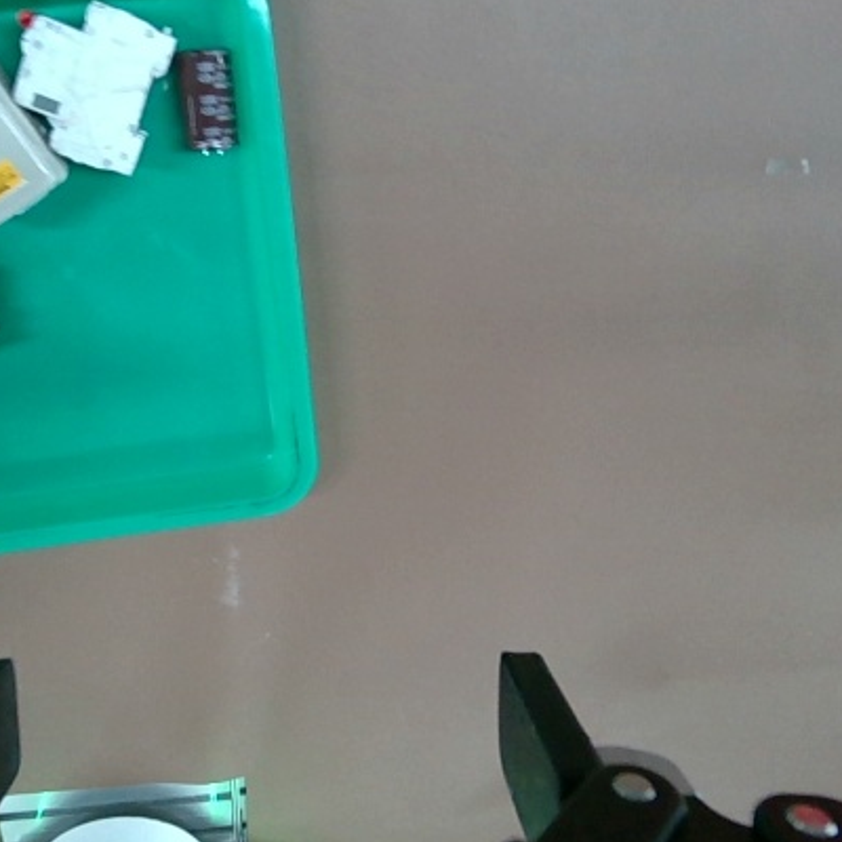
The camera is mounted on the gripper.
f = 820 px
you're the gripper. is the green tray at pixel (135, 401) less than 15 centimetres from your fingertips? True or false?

false

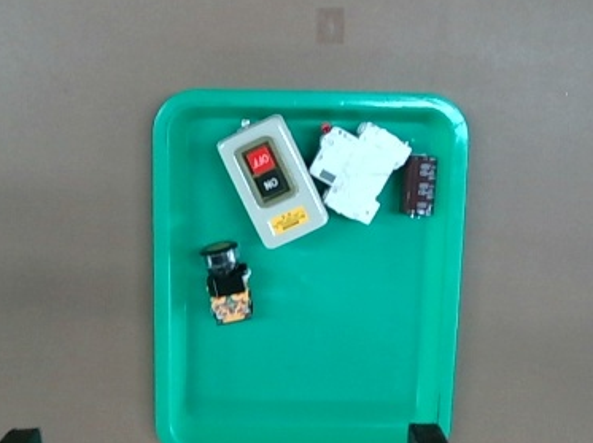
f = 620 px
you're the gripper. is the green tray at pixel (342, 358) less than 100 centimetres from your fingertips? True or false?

true

